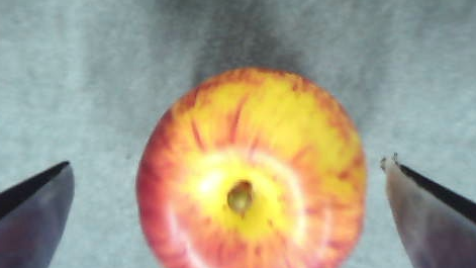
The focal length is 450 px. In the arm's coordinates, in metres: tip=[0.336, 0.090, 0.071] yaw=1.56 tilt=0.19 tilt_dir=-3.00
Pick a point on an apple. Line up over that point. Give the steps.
Apple: pixel (251, 185)
Where the gripper would land: (236, 173)
Error right in the image: about 0.004 m
Error up in the image: about 0.000 m
Image right, in the arm's axes = (cos(yaw), sin(yaw)) = (cos(1.56), sin(1.56)) = (0.011, 1.000)
Image up, in the arm's axes = (-sin(yaw), cos(yaw)) = (-1.000, 0.011)
Move = error right * image right + error up * image up = 0.004 * (0.011, 1.000) + 0.000 * (-1.000, 0.011) = (0.000, 0.004) m
Goal = tip + move = (0.336, 0.090) + (0.000, 0.004) = (0.336, 0.094) m
Distance to move = sqrt(0.000^2 + 0.004^2) = 0.004 m
Already lined up (within 0.02 m)? 0.004 < 0.02, so yes
